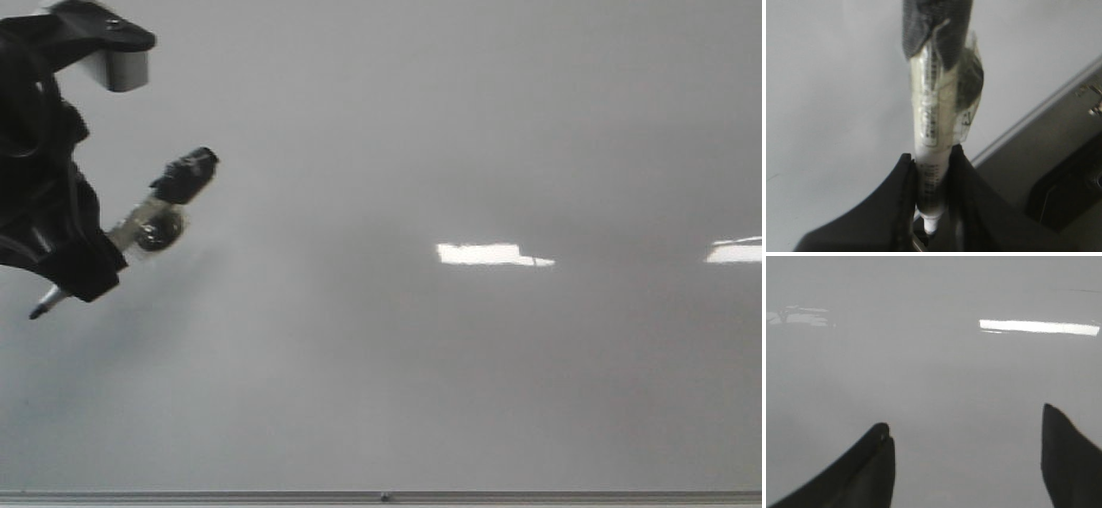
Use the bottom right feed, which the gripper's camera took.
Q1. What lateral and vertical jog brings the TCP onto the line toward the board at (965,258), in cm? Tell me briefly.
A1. 0.2cm left and 2.8cm up.

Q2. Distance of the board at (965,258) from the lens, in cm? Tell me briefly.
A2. Close to 39.5cm.

